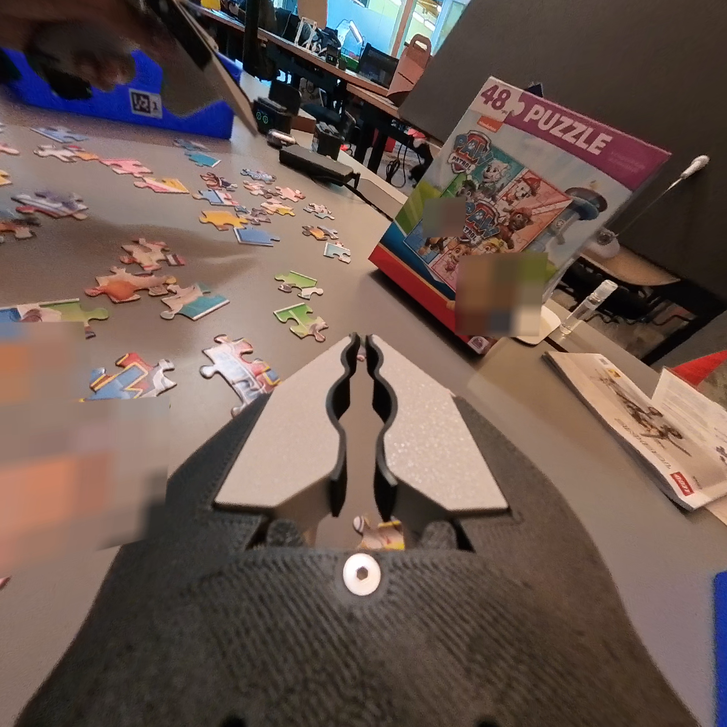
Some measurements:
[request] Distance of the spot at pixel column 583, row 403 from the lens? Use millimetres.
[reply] The camera is 347 millimetres from the spot at pixel column 583, row 403.
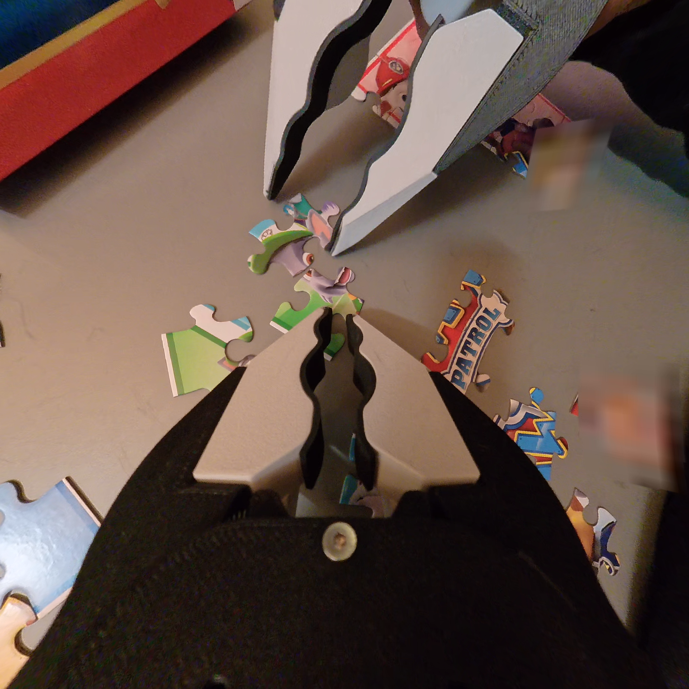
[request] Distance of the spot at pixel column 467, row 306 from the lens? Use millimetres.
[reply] The camera is 175 millimetres from the spot at pixel column 467, row 306.
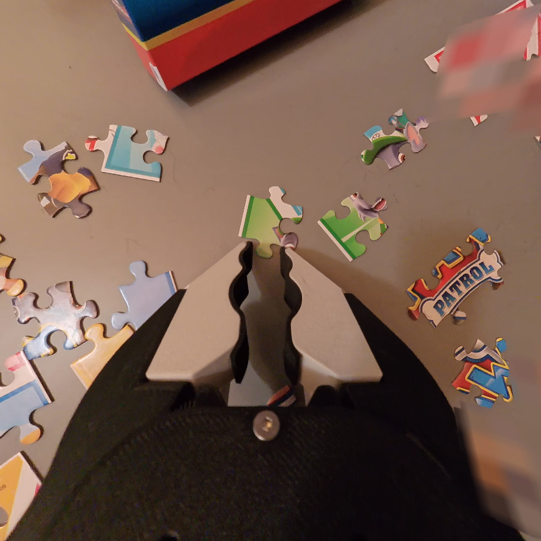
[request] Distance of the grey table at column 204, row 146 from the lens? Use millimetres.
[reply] The camera is 158 millimetres from the grey table at column 204, row 146.
